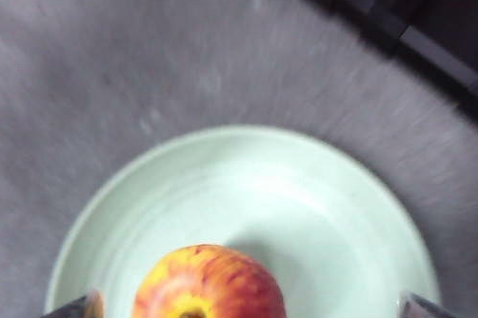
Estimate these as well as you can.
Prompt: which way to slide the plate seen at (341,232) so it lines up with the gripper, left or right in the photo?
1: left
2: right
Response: 1

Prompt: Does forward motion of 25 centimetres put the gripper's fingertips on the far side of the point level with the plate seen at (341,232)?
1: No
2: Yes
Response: 2

